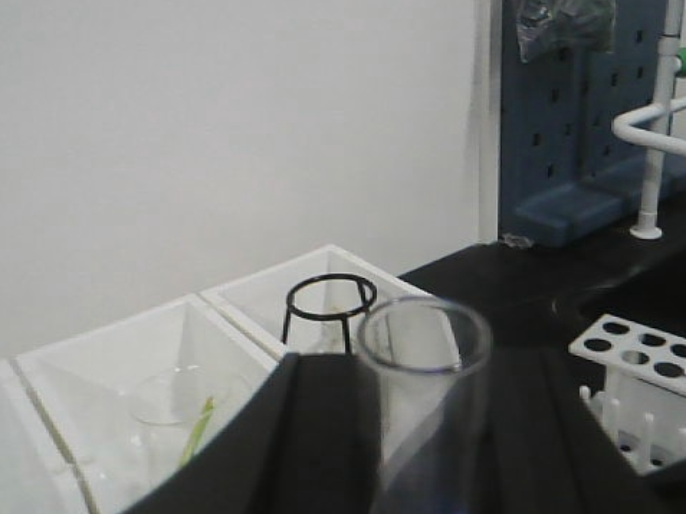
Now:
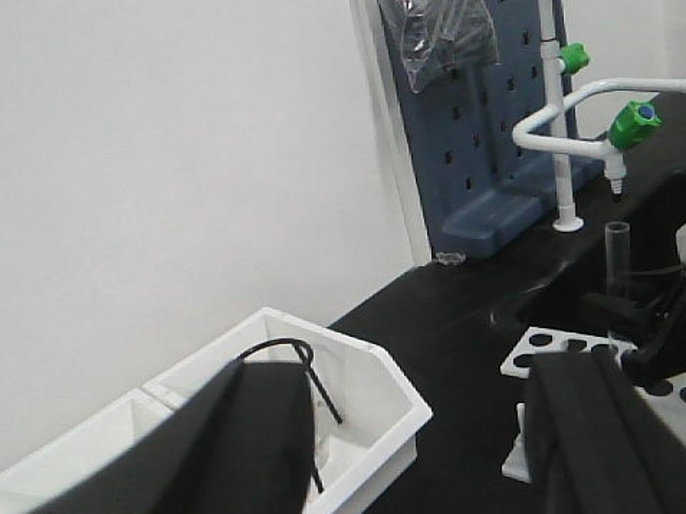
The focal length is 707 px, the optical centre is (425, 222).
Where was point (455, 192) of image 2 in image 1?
[535, 176]
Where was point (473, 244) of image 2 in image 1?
[545, 231]
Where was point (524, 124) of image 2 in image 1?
[626, 117]
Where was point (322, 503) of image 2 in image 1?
hidden
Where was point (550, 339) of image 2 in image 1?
[625, 329]
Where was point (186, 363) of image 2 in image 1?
[247, 280]
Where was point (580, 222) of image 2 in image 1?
[658, 232]
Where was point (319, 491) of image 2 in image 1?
hidden
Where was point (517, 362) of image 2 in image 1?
[588, 344]
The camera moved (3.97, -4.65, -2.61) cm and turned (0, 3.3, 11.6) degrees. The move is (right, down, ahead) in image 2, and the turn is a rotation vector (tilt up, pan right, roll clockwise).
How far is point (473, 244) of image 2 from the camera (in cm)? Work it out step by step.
Match in image 1: (545, 231)
Lens distortion: small
Corrected for the turn = (545, 231) rotated by (0, -3.3, -11.6) degrees = (503, 211)
Parallax in y = 211 - 244 = -33 px
Pixels from centre = 211 - 222 = -11 px
Depth = (focal length · move down - pixels from centre · move ahead) / parallax = (707 · (-4.65) - (-11) · (-2.61)) / (-33) = (-3287.55 - 28.71) / (-33) = -3316.26 / (-33) = 100.5 cm
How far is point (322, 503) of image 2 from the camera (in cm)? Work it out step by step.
Match in image 1: hidden, so can't triangulate
Depth by eye ≈ 58.2 cm
